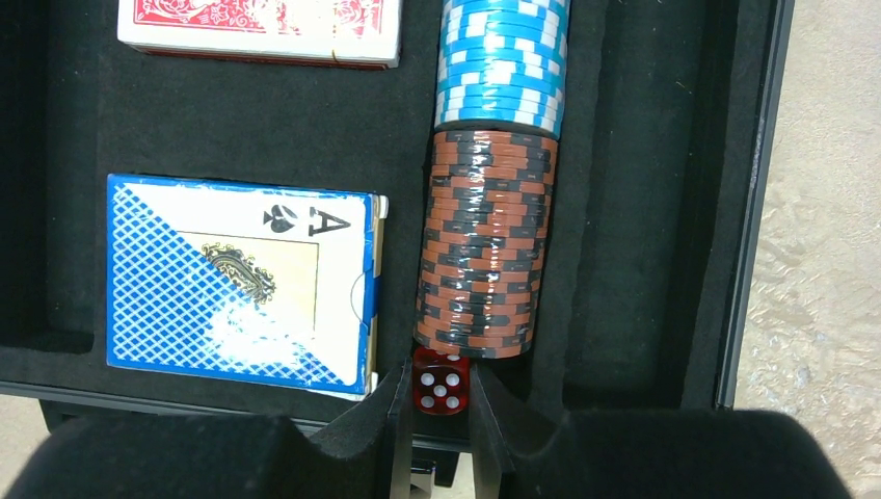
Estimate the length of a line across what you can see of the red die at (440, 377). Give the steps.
Actual size: about 1.9 cm
Edge pixels: (440, 352), (440, 414)
Apparent size = 414 - 352 = 62 px
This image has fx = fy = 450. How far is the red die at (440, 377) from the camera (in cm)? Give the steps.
Distance from the camera = focal length * actual size / apparent size = 450 * 1.9 / 62 = 13.8 cm
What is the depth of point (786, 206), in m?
0.191
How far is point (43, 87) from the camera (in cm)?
17.3
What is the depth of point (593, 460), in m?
0.031
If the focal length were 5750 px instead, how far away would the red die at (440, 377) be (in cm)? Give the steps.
Distance from the camera = focal length * actual size / apparent size = 5750 * 1.9 / 62 = 176.2 cm
